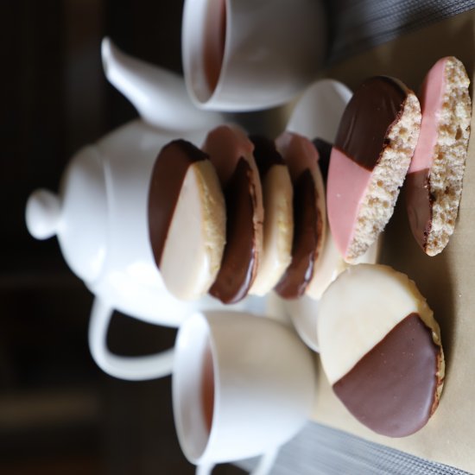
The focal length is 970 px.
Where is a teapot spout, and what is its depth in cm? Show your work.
Pixel: (155, 91)
Edge pixels: (101, 53), (212, 127)
Size in the image = √((212 - 101)² + (127 - 53)²) = 133 px
True size ≈ 7.7 cm
Depth = focal length × true size / size in the image = 970 × 7.7 / 133 = 56.2 cm
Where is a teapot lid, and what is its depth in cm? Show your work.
Pixel: (75, 214)
Edge pixels: (75, 155), (77, 275)
Size in the image = √((77 - 75)² + (275 - 155)²) = 120 px
True size ≈ 6.7 cm
Depth = focal length × true size / size in the image = 970 × 6.7 / 120 = 54.2 cm
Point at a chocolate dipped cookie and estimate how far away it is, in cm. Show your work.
Pixel: (381, 349)
Edge pixels: (355, 266), (407, 433)
Size in the image = √((407 - 355)² + (433 - 266)²) = 175 px
True size ≈ 7.8 cm
Depth = focal length × true size / size in the image = 970 × 7.8 / 175 = 43.2 cm
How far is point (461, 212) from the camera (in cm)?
41.9
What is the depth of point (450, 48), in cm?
43.8
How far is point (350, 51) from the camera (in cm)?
51.5
